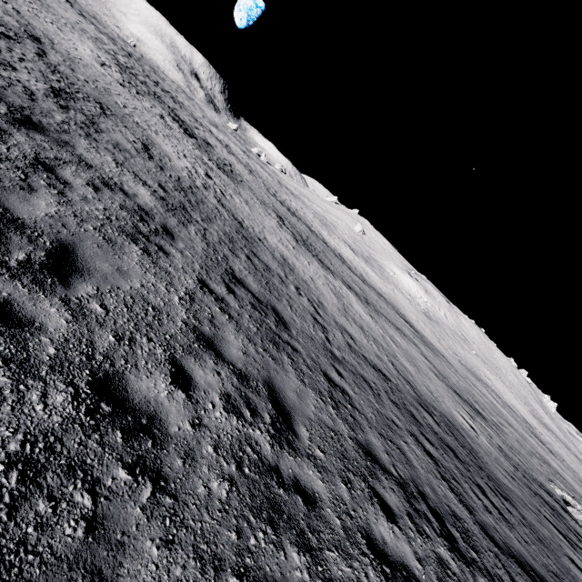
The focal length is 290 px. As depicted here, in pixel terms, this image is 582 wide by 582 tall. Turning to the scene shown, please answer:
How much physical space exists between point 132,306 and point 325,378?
510 cm

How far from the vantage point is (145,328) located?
14.3 ft

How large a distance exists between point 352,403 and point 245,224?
1164cm

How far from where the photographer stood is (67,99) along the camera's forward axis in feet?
36.4

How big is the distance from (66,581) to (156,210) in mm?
8718

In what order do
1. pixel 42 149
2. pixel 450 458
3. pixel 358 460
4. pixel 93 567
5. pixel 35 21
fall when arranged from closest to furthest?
pixel 93 567
pixel 358 460
pixel 42 149
pixel 450 458
pixel 35 21

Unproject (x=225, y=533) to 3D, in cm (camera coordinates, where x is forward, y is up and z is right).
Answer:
(277, -230, -63)

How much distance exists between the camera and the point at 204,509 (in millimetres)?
2812

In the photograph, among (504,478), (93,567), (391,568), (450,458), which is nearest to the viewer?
(93,567)

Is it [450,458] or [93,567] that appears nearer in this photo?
[93,567]

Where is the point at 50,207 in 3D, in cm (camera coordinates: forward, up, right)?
(513, 147, -424)

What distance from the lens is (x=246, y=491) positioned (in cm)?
332

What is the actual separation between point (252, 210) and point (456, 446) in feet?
58.6

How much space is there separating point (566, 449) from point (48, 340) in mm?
77790

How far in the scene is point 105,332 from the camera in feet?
12.4

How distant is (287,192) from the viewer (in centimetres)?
6259

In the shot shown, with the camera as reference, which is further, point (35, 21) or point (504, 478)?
point (35, 21)

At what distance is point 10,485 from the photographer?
201 cm

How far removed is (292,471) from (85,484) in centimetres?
265

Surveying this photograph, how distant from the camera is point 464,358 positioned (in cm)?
5081

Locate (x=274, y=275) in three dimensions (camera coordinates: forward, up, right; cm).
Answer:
(1264, 69, -73)

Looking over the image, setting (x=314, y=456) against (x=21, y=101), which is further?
(x=21, y=101)

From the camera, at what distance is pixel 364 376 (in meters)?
10.6
